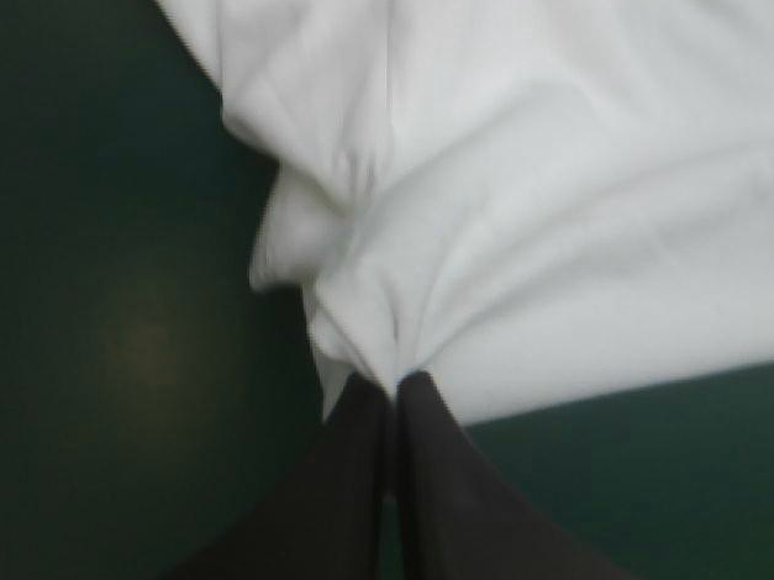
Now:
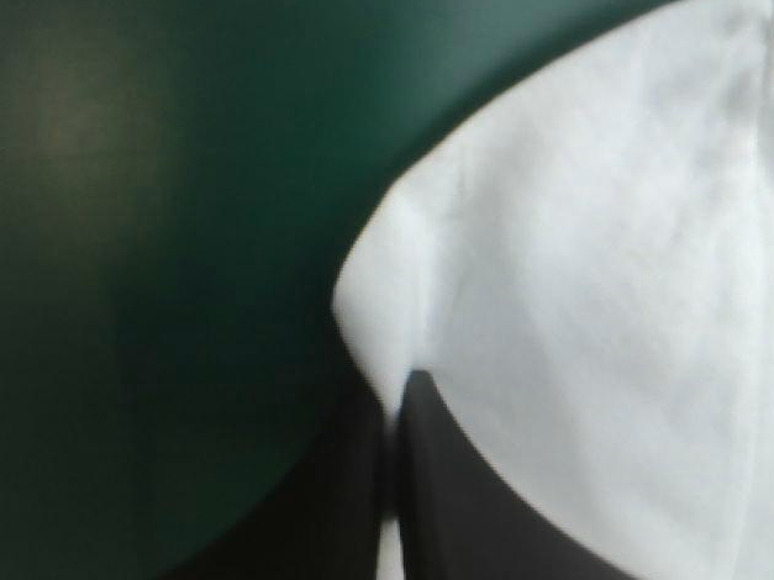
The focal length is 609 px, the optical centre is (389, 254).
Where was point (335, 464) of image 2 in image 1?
on the gripper
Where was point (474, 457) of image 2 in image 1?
on the gripper
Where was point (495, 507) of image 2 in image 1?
on the gripper
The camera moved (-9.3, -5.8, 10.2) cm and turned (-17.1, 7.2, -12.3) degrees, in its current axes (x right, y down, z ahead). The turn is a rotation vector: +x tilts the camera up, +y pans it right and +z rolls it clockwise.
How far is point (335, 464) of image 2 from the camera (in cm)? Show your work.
In image 1: it moves with the camera, so can't triangulate
Depth ≈ 8.3 cm
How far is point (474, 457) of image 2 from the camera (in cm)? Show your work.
In image 1: it moves with the camera, so can't triangulate
Depth ≈ 8.6 cm
